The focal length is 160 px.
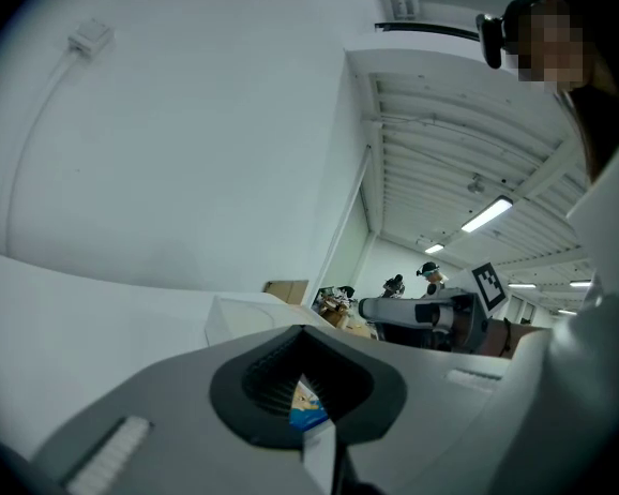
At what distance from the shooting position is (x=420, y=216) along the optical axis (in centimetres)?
312.7

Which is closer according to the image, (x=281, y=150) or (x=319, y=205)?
(x=281, y=150)

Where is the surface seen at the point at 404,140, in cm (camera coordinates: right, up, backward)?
(116.0, 128.2, -159.0)

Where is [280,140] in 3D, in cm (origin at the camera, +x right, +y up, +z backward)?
(-12.9, 48.0, -63.7)

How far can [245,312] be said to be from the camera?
0.905 feet

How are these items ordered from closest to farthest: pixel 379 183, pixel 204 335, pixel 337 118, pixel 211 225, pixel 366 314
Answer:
1. pixel 366 314
2. pixel 204 335
3. pixel 211 225
4. pixel 337 118
5. pixel 379 183

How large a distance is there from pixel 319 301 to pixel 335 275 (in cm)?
114.0

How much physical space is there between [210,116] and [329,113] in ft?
2.644

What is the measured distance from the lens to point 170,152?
12.44 inches

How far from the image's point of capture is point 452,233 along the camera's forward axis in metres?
2.980

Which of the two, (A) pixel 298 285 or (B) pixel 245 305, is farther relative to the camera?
(A) pixel 298 285

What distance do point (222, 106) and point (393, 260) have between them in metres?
5.324

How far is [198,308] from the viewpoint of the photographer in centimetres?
31.9

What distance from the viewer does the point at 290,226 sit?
0.955 meters

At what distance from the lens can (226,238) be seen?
59.4cm

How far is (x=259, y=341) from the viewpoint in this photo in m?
0.081

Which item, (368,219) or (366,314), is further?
(368,219)

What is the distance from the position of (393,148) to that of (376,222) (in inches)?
94.43

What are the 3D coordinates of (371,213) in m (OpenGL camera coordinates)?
(1.461, 0.796, -3.658)

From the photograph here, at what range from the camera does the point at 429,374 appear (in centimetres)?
5.3

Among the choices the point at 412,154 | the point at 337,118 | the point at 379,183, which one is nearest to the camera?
the point at 337,118

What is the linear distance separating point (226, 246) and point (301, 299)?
0.984 m

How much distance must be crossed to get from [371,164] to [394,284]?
9.173 ft
